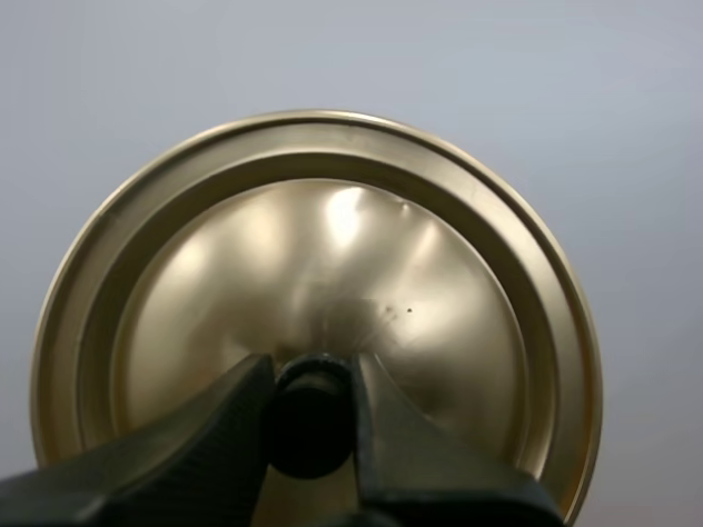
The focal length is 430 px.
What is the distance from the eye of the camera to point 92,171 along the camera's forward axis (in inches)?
17.13

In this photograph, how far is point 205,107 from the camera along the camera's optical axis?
43.5 centimetres

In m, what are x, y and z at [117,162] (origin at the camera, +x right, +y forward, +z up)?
(-0.235, 0.436, 0.101)

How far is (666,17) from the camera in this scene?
0.445 meters

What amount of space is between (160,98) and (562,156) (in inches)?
16.38

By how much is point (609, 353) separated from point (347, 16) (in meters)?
0.451

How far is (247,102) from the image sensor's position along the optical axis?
0.436 m

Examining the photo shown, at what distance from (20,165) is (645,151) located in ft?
2.105

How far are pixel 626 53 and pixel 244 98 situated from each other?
1.318 feet

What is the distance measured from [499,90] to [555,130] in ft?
0.237

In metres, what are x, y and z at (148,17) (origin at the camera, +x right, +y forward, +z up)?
(-0.204, 0.433, 0.248)

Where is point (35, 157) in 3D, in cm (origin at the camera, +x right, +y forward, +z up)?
(-31.5, 43.2, 10.6)

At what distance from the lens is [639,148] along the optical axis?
0.448 m

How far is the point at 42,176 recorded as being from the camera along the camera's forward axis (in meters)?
0.433

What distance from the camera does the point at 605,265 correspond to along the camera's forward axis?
17.82 inches

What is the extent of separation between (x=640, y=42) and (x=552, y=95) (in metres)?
0.110

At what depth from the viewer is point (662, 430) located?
0.474 metres

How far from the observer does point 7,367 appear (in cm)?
43.6
